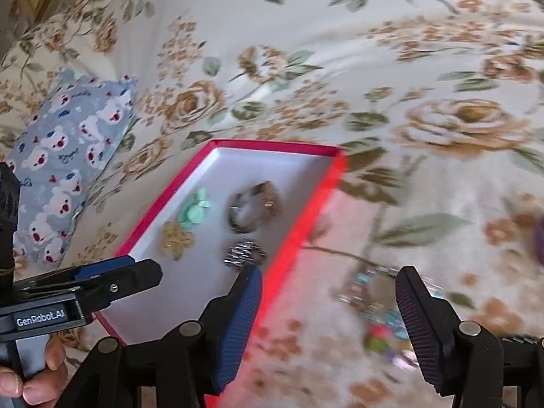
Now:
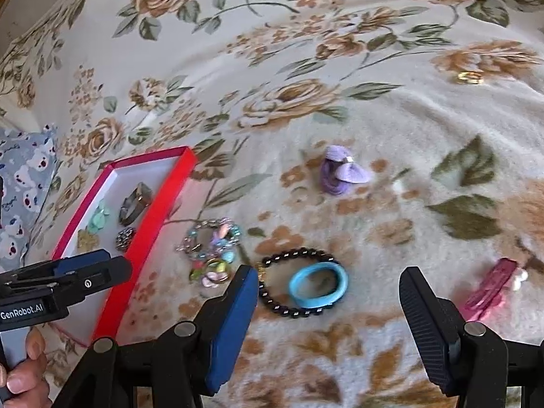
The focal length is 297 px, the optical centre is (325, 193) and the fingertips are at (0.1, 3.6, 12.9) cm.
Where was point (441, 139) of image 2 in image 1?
out of view
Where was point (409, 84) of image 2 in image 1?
out of view
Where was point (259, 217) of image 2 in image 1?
[462, 279]
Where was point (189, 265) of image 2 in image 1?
[362, 327]
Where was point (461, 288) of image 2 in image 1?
out of view
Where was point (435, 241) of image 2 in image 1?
out of view
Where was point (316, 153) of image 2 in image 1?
[525, 209]
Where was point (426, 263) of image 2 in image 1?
out of view
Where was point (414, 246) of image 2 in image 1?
out of view
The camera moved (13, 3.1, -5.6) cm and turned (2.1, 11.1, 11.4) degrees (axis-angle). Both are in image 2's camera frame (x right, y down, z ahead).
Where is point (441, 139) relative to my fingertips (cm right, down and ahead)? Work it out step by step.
Same point in image 1: out of view, so can't triangulate
Estimated depth ~ 23.9 cm
Right of the camera ~ 10.0 cm
Down from the camera ~ -4.7 cm
Offset = (right, down, depth) - fingertips = (10.0, -4.7, 23.9) - (0.1, 3.6, 12.9) = (9.9, -8.3, 11.0) cm
Is that point where the fingertips would close? no
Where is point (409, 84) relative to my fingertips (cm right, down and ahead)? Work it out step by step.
Same point in image 1: out of view, so can't triangulate
Estimated depth ~ 31.3 cm
Right of the camera ~ 9.6 cm
Down from the camera ~ -12.4 cm
Offset = (right, down, depth) - fingertips = (9.6, -12.4, 31.3) - (0.1, 3.6, 12.9) = (9.5, -16.0, 18.4) cm
Is that point where the fingertips would close? no
